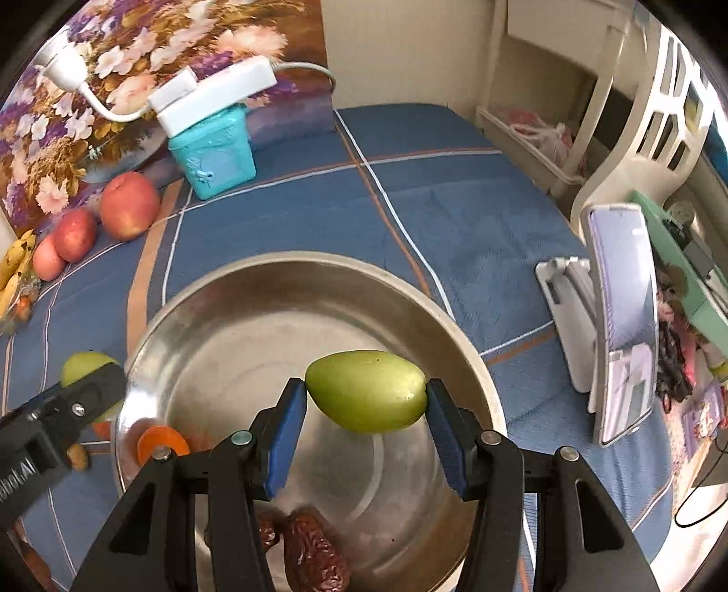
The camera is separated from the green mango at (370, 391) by 10.5 cm.
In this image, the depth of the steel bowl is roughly 16.7 cm.
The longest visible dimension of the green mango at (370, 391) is 5.0 cm.
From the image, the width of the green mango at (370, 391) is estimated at 3.4 cm.
